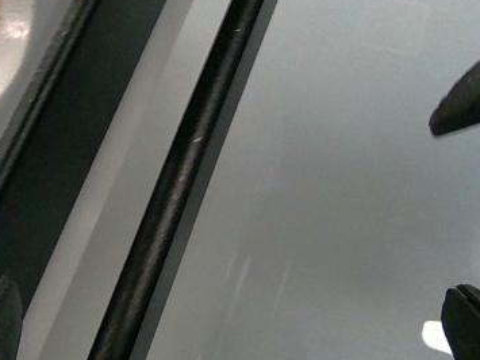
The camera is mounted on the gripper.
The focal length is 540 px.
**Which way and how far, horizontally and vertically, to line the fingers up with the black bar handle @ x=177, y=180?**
left 0.9 cm / up 2.1 cm

